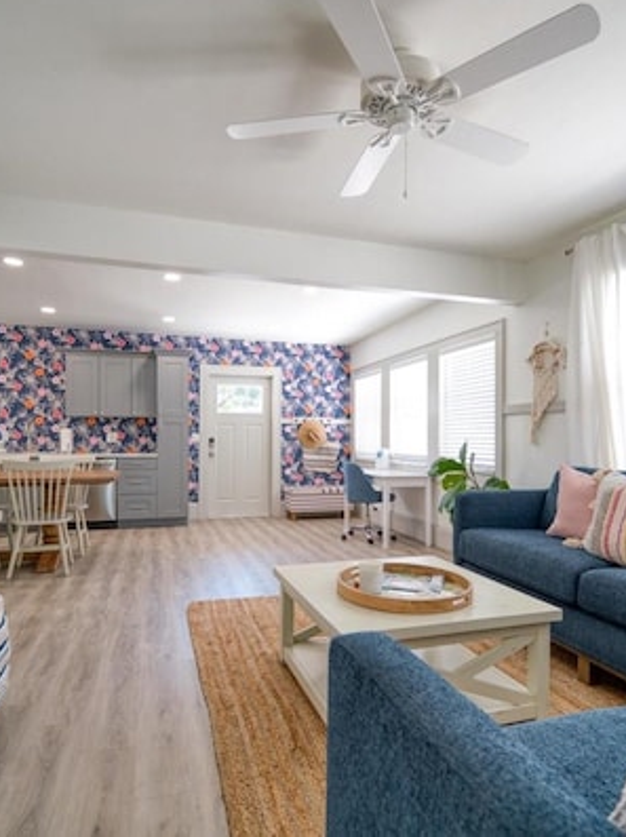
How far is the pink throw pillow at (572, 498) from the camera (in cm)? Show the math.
Opposite edges: (578, 469), (565, 540)
Real size: about 37.5 cm
Apparent size = sqrt((578 - 565)^2 + (540 - 469)^2) = 72 px
Focal length: about 510 px
Distance from the camera = focal length * real size / apparent size = 510 * 37.5 / 72 = 265.6 cm
